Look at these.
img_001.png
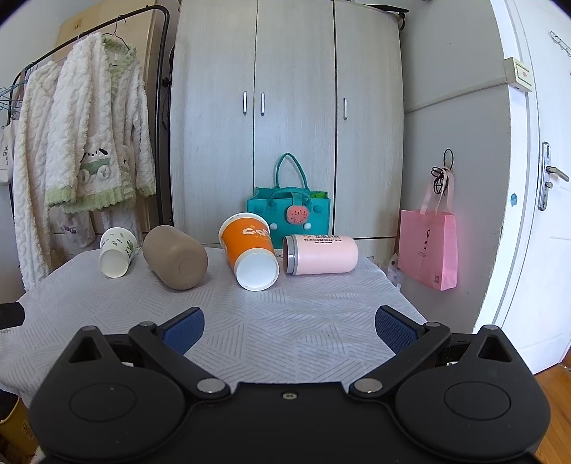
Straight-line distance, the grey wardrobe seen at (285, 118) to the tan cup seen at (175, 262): 35.2 in.
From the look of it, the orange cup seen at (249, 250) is 13.7 in from the camera.
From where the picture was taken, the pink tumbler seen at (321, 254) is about 15.5 in away.
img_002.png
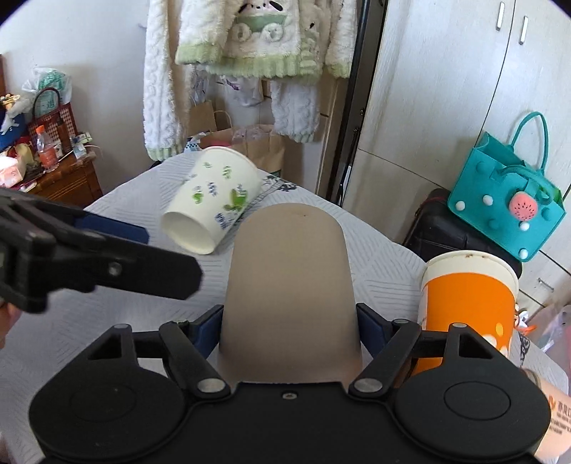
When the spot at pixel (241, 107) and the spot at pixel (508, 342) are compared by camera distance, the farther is the spot at pixel (241, 107).
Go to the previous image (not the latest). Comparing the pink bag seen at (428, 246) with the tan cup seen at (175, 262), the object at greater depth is the pink bag.
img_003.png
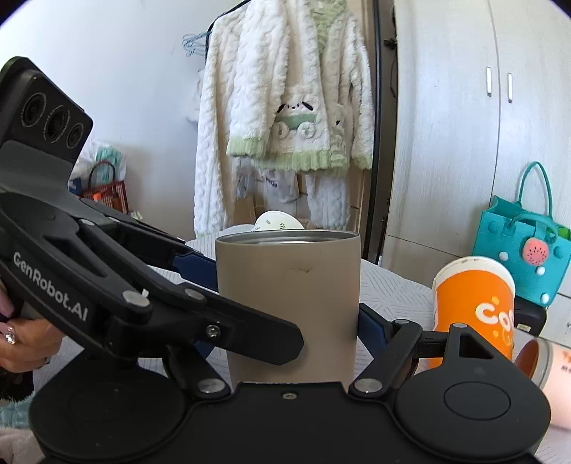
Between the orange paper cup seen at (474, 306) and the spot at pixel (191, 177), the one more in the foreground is the orange paper cup seen at (474, 306).
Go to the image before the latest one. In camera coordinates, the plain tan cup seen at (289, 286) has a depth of 4.5 in.
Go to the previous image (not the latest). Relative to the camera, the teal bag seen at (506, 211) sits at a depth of 18.5 in.
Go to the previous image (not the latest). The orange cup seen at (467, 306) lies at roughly 5.3 in from the camera.
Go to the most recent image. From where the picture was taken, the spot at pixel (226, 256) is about 4.0 in away.
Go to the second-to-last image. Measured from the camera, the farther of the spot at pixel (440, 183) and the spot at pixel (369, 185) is the spot at pixel (369, 185).
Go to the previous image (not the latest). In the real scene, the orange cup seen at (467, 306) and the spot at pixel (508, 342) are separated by 1.6 in, point to point.
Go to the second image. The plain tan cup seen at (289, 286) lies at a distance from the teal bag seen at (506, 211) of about 25.1 in.
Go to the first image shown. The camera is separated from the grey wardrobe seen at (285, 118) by 39.7 in.
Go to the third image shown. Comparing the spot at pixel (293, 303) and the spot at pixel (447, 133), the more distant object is the spot at pixel (447, 133).
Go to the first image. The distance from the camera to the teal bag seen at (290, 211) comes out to 35.9 in.
